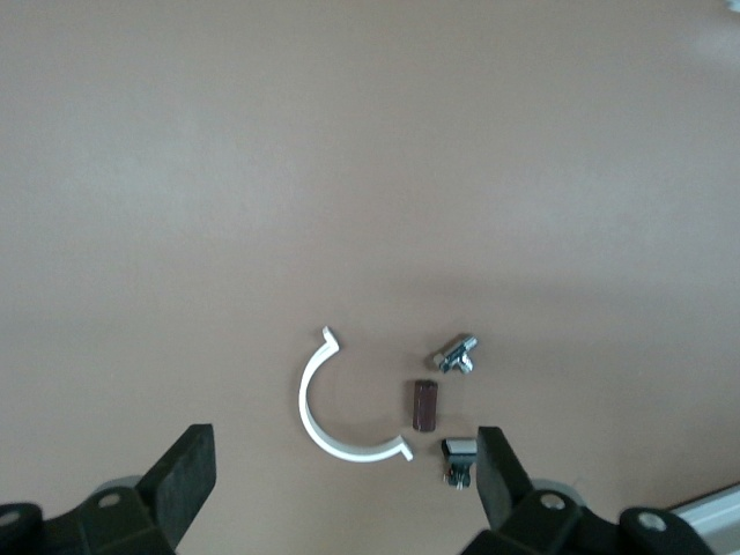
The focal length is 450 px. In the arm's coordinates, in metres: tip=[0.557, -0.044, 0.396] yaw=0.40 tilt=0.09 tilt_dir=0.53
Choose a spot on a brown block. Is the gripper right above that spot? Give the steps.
Brown block: at (426, 404)
Where the gripper would land: (337, 308)
Offset right in the picture ~ 0.109 m
Offset up in the picture ~ -0.124 m
Picture right, in the arm's axes = (cos(yaw), sin(yaw)) = (cos(0.40), sin(0.40)) = (0.921, 0.389)
Picture up, in the arm's axes = (-sin(yaw), cos(yaw)) = (-0.389, 0.921)
Move = offset right * picture right + offset up * picture up = 0.109 * (0.921, 0.389) + (-0.124) * (-0.389, 0.921) = (0.149, -0.072) m
Goal = tip + move = (0.557, -0.044) + (0.149, -0.072) = (0.706, -0.116) m
Length of the move = sqrt(0.149**2 + (-0.072)**2) = 0.165 m
Lined up (within 0.02 m)? 0.165 >= 0.02, so no
